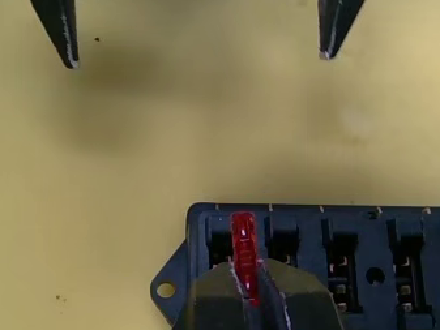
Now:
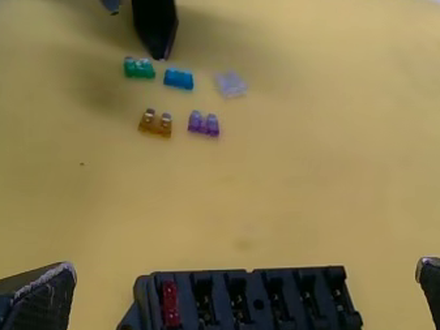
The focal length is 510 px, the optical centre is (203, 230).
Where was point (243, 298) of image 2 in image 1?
[350, 262]
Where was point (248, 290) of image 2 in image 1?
[361, 251]
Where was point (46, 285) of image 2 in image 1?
on the gripper
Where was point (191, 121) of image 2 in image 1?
out of view
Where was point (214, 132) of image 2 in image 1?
out of view
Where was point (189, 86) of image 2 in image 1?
out of view
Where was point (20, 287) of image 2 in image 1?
on the gripper
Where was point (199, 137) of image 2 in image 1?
out of view
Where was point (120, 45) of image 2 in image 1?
out of view
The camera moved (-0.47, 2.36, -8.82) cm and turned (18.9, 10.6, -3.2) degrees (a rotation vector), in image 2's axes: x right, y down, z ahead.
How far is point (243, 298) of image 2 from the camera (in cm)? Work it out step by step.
Same point in image 1: (350, 262)
Lens distortion: small
Corrected for the turn = (350, 262) rotated by (-18.9, -10.6, 3.2) degrees = (252, 443)
Disparity in y = 443 - 298 = 145 px
Pixels from centre = 443 - 230 = 213 px
Depth = (focal length * move down - pixels from centre * move ahead) / disparity = (510 * 2.36 - 213 * (-8.82)) / 145 = (1203.6 - (-1878.66)) / 145 = 3082.26 / 145 = 21.3 cm
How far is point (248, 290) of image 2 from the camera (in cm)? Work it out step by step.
Same point in image 1: (361, 251)
Lens distortion: small
Corrected for the turn = (361, 251) rotated by (-18.9, -10.6, 3.2) degrees = (263, 431)
Disparity in y = 431 - 290 = 141 px
Pixels from centre = 431 - 230 = 201 px
Depth = (focal length * move down - pixels from centre * move ahead) / disparity = (510 * 2.36 - 201 * (-8.82)) / 141 = (1203.6 - (-1772.82)) / 141 = 2976.42 / 141 = 21.1 cm
